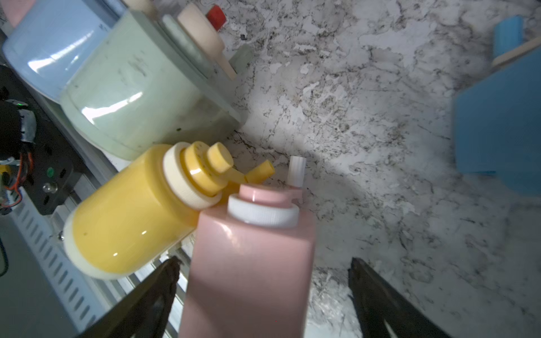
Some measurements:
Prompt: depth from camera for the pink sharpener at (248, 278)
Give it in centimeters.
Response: 7.7 centimeters

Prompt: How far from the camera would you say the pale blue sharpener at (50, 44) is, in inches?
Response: 4.0 inches

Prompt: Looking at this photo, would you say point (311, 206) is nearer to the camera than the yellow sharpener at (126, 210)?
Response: no

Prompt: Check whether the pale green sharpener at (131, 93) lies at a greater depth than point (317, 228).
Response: no

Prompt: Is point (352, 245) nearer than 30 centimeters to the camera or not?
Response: yes

